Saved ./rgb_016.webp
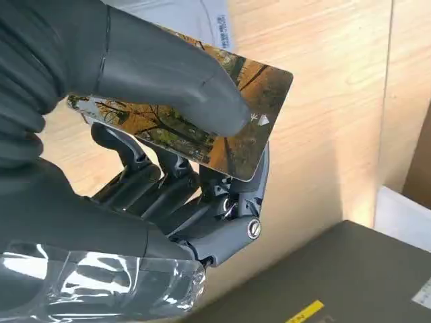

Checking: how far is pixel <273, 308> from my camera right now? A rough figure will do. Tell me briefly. The estimated depth of pixel <273, 308> from the camera is 35 cm.
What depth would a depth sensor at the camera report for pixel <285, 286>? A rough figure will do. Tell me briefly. The distance from the camera to pixel <285, 286> is 37 cm.
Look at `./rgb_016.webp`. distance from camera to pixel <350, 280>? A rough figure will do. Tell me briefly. Measured from the camera, pixel <350, 280> is 34 cm away.
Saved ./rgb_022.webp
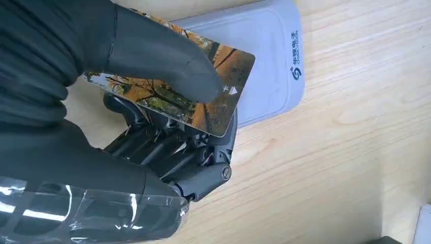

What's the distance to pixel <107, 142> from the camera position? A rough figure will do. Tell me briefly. From the lens, pixel <107, 142> is about 18 cm away.
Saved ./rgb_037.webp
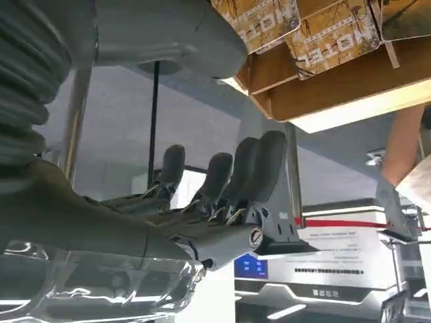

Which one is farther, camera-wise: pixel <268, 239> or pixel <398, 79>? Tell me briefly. Ranking pixel <268, 239> and pixel <398, 79> by depth, the farther comes out as pixel <268, 239>.
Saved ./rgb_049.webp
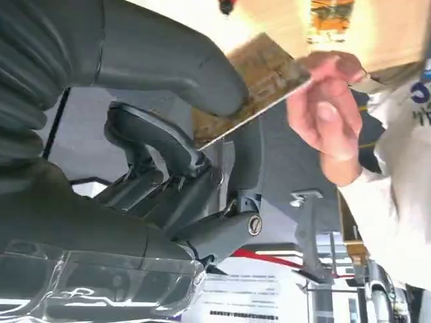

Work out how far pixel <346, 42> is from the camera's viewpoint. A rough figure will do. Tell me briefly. From the viewpoint of this photo, pixel <346, 42> is 40 cm away.
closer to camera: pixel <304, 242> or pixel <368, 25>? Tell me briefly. Of pixel <304, 242> and pixel <368, 25>, nearest the camera position is pixel <368, 25>.
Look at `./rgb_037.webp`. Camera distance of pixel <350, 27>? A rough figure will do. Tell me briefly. Pixel <350, 27> is at a depth of 17 cm.
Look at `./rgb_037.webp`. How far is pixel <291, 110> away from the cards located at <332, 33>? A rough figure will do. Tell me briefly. Pixel <291, 110> and the cards located at <332, 33> are 6 cm apart.
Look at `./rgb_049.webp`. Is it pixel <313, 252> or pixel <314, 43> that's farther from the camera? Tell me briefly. Of pixel <313, 252> and pixel <314, 43>, the more remote from the camera is pixel <313, 252>.
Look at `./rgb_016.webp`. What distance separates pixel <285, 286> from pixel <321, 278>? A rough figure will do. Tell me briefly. Pixel <321, 278> lies at a distance from pixel <285, 286> of about 5 cm.
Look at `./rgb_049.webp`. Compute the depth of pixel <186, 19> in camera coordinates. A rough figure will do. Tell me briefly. The estimated depth of pixel <186, 19> from the camera is 40 cm.
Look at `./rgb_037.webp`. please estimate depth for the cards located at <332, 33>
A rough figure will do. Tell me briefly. The range from the camera to the cards located at <332, 33> is 17 cm.
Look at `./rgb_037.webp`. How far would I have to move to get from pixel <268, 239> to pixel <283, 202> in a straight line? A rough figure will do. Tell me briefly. The real-world distance between pixel <268, 239> and pixel <283, 202> is approximately 25 cm.
